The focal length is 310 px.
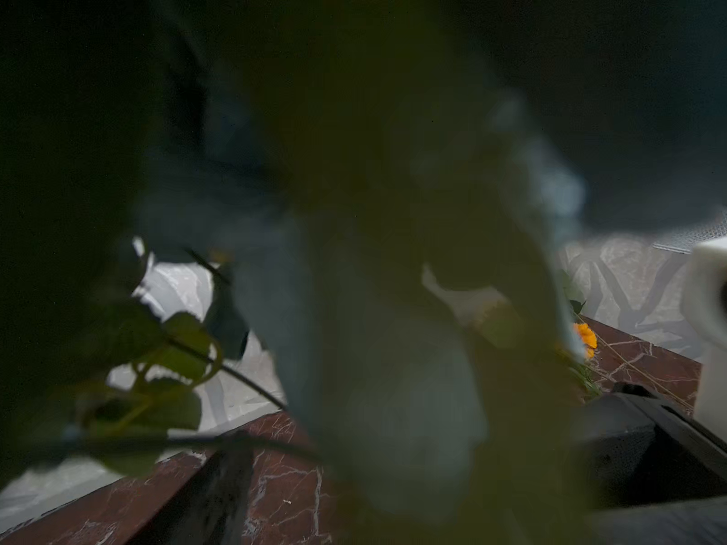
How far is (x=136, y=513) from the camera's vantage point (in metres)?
0.394

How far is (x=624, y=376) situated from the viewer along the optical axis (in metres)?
0.533

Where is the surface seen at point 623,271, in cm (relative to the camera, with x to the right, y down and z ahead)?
(57.4, -0.2, 67.1)

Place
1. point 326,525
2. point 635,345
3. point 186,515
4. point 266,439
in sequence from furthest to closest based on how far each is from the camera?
point 635,345
point 266,439
point 326,525
point 186,515

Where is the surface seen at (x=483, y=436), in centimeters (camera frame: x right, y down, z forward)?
(2.8, 3.6, 7.2)

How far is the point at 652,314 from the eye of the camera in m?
0.641

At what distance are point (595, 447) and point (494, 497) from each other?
6.4 centimetres

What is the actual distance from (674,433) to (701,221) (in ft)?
0.290

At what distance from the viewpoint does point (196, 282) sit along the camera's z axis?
1.511ft

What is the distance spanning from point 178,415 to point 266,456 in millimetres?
425

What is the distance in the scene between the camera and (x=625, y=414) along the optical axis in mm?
125

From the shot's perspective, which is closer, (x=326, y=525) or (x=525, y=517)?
(x=525, y=517)

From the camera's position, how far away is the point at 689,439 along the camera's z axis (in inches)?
4.50

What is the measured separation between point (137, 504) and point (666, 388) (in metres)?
0.808

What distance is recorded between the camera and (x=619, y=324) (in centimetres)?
69.7

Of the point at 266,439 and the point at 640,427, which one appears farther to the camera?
the point at 266,439

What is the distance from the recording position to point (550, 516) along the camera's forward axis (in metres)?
0.064
